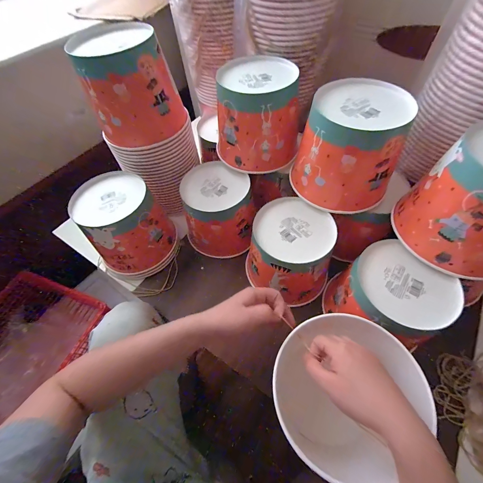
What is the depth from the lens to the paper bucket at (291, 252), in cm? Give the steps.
Edges: (291, 197), (291, 307)
Actual span parallel to the image plane ≈ 19.7 cm
Span in pixels = 307 − 197 = 110 px
Focal length ≈ 240 px
Depth = focal length × actual span / span in pixels = 240 × 19.7 / 110 = 43.0 cm
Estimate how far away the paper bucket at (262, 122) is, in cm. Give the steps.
Edges: (257, 55), (257, 174)
Actual span parallel to the image plane ≈ 21.6 cm
Span in pixels = 174 − 55 = 119 px
Depth = focal length × actual span / span in pixels = 240 × 21.6 / 119 = 43.6 cm
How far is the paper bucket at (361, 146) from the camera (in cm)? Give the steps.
Edges: (375, 79), (323, 210)
Actual span parallel to the image plane ≈ 21.5 cm
Span in pixels = √((375 − 323)² + (210 − 79)²) = 141 px
Depth = focal length × actual span / span in pixels = 240 × 21.5 / 141 = 36.6 cm
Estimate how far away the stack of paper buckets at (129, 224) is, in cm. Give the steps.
Edges: (91, 179), (160, 270)
Actual span parallel to the image plane ≈ 21.9 cm
Span in pixels = √((160 − 91)² + (270 − 179)²) = 114 px
Depth = focal length × actual span / span in pixels = 240 × 21.9 / 114 = 46.1 cm
